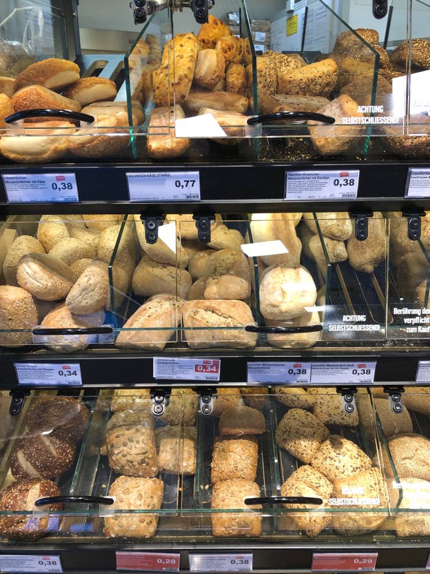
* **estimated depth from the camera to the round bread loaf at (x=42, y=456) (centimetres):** 124
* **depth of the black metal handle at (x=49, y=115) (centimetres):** 98
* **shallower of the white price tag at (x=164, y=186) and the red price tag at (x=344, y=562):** white price tag
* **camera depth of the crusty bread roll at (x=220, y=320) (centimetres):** 112
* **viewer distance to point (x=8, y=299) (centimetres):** 112
